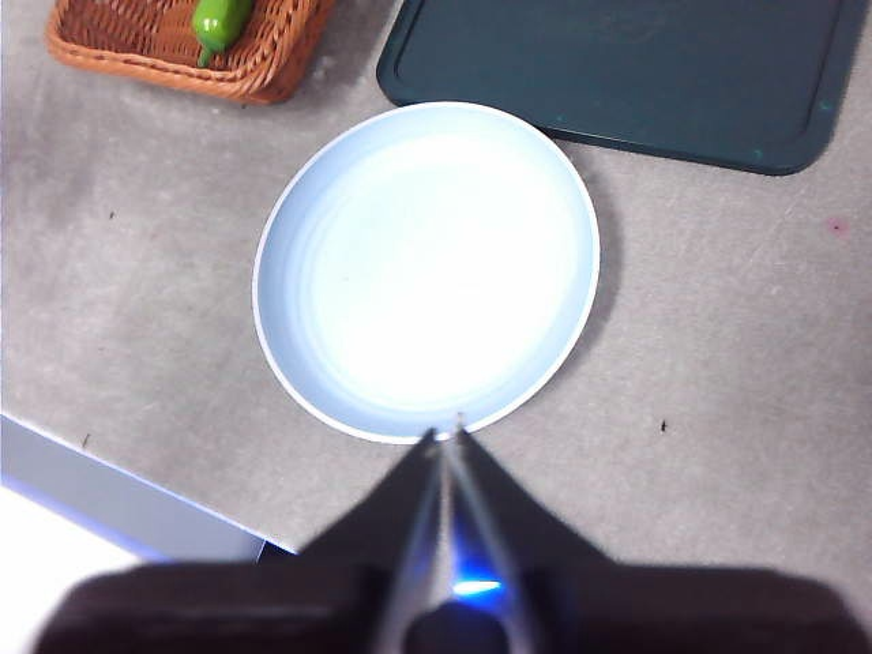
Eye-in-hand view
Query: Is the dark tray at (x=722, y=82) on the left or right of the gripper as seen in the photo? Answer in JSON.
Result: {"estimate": "right"}
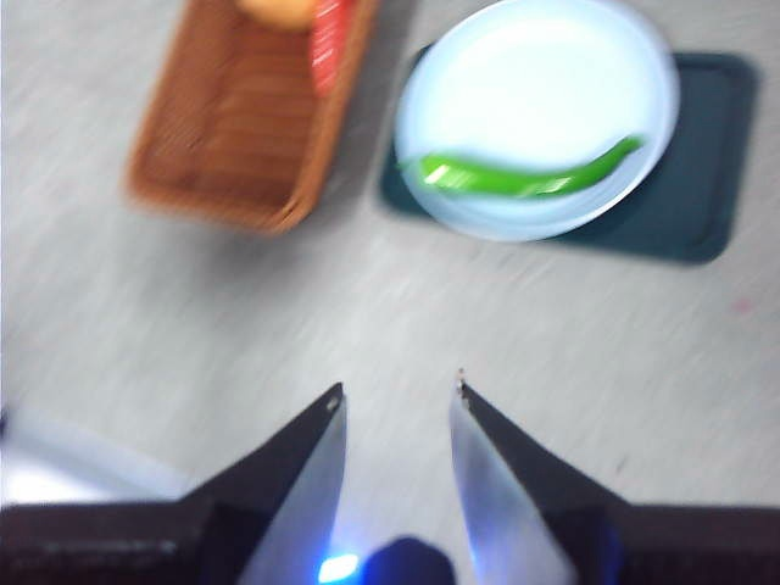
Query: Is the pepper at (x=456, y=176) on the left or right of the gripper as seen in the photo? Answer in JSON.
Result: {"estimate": "right"}
